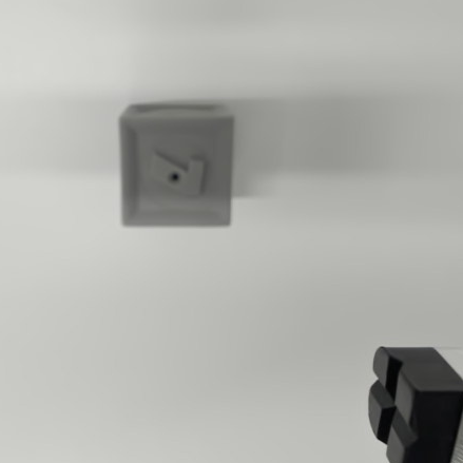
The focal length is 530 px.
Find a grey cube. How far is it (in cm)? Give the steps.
Position in the image: (175, 143)
Opposite edges: (121, 164), (231, 164)
Span in pixels = 231 - 121 = 110 px
Physical span ≈ 5.3 cm
Distance = focal length × physical span / span in pixels = 530 × 5.3 / 110 = 25.5 cm
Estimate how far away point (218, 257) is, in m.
0.325
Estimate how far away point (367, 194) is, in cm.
31.2
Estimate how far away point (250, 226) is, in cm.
31.9
